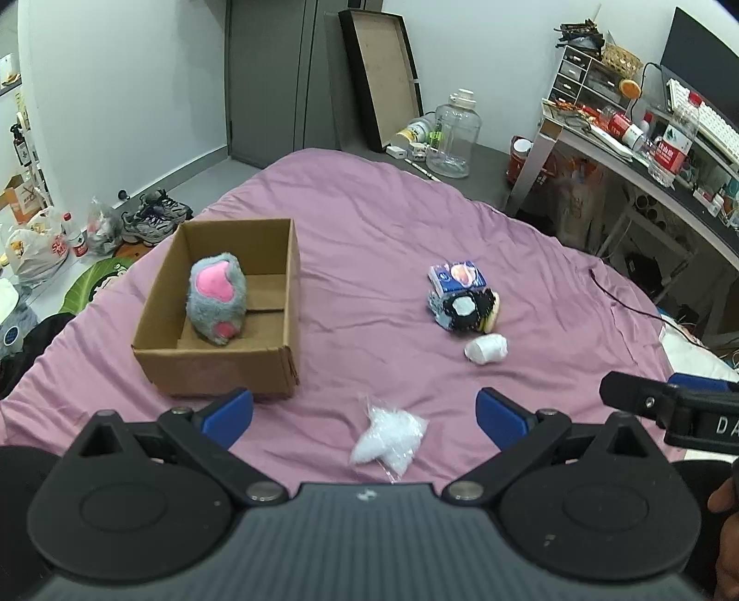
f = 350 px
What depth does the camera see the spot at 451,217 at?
Somewhere near 62.3cm.
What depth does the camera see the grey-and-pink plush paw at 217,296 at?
Somewhere near 35.3cm.
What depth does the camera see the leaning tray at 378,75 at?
Somewhere near 81.8cm.
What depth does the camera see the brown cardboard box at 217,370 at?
Somewhere near 29.4cm.
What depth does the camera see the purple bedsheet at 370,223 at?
Somewhere near 57.6cm.
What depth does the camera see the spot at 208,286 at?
Somewhere near 35.0cm.
